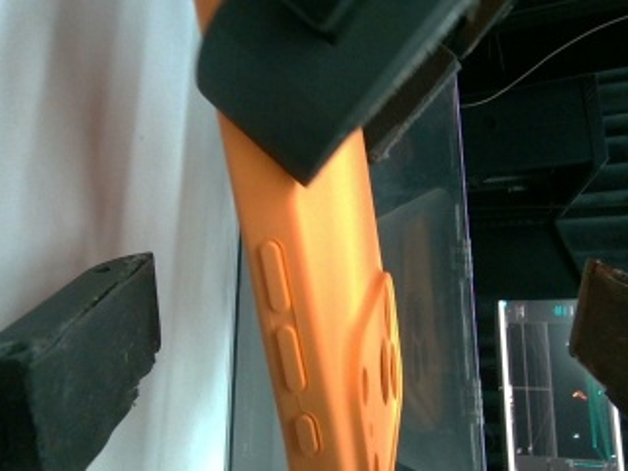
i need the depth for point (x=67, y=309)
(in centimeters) Around 6.5 centimeters.
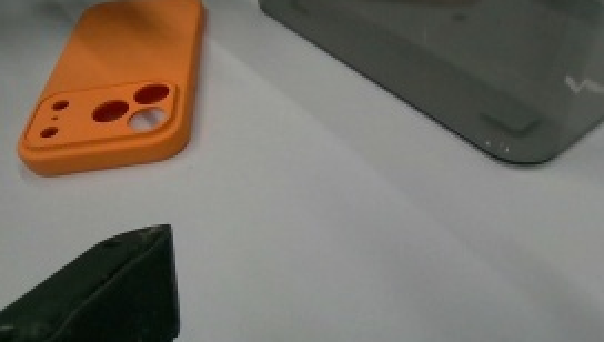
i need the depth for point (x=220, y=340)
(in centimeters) Around 16.2 centimeters.
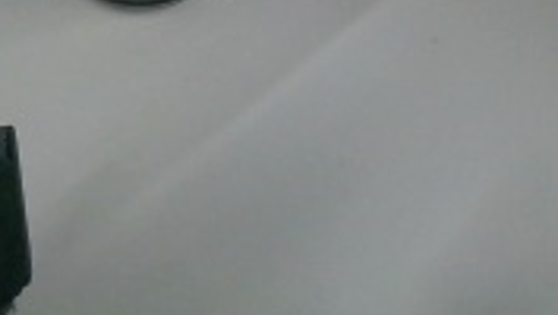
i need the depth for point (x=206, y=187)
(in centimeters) Around 16.4 centimeters.
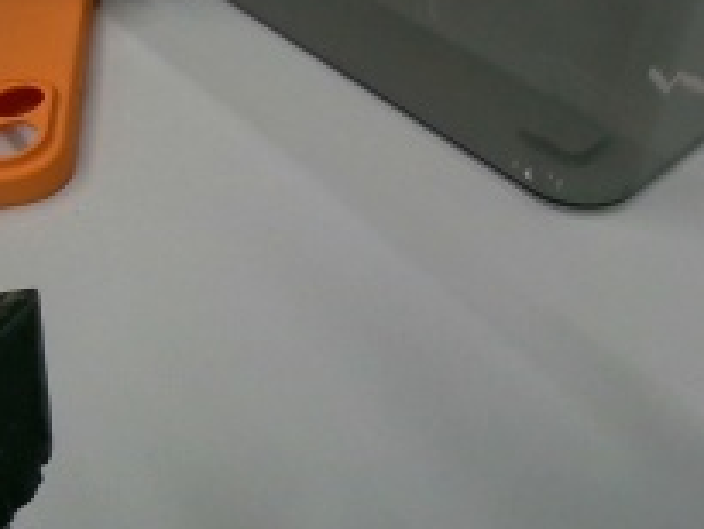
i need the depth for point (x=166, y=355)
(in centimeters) Around 18.4 centimeters.
